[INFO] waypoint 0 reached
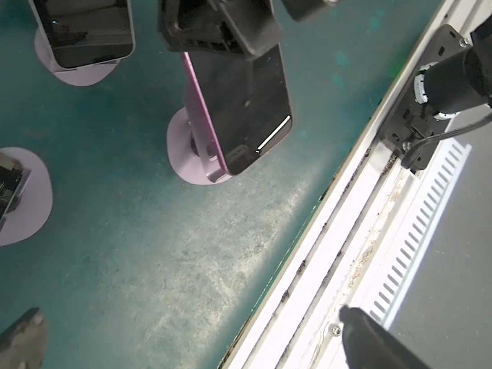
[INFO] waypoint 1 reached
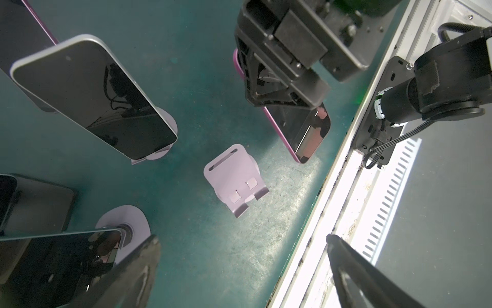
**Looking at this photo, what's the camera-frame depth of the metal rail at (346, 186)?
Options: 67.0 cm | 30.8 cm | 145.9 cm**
30.8 cm

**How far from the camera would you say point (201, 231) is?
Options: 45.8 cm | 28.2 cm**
28.2 cm

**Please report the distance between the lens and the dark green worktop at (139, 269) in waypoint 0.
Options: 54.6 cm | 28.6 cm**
28.6 cm

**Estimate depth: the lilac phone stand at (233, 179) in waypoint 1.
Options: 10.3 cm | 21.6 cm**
21.6 cm

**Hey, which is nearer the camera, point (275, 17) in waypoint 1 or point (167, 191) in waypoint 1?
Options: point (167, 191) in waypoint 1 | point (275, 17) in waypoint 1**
point (275, 17) in waypoint 1

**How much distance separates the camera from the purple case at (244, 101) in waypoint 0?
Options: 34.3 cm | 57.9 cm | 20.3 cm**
20.3 cm

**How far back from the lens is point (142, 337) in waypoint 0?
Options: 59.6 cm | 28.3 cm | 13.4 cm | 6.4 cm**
28.3 cm

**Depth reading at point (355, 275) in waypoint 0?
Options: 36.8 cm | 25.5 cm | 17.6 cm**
36.8 cm

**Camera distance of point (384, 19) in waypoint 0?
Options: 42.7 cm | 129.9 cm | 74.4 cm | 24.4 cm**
42.7 cm

